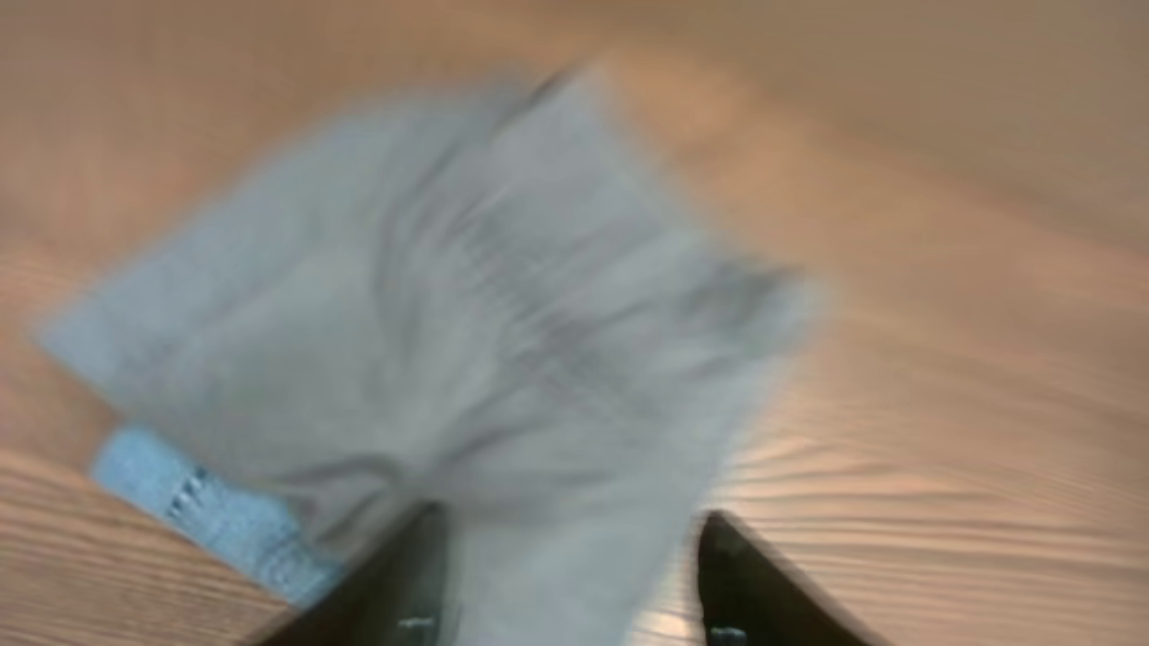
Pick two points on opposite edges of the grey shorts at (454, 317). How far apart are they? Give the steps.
Physical size ≈ 25.1 cm
Edge pixels: (250, 177), (708, 491)
Size in pixels = √((708 − 250)² + (491 − 177)²) = 555 px
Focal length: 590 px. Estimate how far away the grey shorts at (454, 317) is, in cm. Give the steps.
Depth = focal length × physical size ÷ size in pixels = 590 × 25.1 ÷ 555 = 26.7 cm
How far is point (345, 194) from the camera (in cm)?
25.4
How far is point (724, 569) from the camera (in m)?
0.076
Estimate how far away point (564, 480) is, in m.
0.261
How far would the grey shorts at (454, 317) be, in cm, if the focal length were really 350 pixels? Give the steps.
Depth = focal length × physical size ÷ size in pixels = 350 × 25.1 ÷ 555 = 15.8 cm
